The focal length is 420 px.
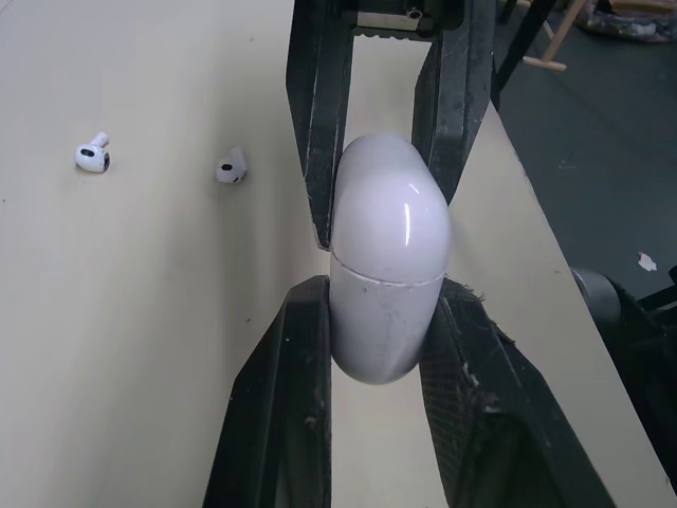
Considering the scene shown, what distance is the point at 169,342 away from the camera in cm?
17.2

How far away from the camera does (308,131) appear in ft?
0.32

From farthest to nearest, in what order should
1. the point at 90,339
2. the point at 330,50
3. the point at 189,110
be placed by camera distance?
the point at 189,110 > the point at 90,339 > the point at 330,50

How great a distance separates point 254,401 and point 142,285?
0.476 ft

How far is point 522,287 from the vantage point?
206 mm

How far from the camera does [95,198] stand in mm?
212

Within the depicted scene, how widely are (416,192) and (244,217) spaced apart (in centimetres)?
15.7

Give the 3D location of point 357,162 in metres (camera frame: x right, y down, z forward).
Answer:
(0.003, -0.017, 0.078)

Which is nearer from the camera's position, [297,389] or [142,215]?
[297,389]

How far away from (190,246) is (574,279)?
0.20 meters

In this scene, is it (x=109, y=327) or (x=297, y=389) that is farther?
(x=109, y=327)

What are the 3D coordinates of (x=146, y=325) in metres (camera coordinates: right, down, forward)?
(-0.081, 0.031, 0.175)

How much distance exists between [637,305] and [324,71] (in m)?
0.36

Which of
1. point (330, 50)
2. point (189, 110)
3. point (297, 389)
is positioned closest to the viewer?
point (297, 389)

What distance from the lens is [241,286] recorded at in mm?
190

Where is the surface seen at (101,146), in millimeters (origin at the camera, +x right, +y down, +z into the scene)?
(-132, -59, 229)

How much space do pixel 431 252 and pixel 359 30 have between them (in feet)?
0.25

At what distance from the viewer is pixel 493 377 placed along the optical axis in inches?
2.42

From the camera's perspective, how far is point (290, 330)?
67 mm

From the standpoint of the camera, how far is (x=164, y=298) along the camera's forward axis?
18.3 centimetres

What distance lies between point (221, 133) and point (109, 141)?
6.2 cm

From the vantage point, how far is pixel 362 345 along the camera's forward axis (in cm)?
7.3
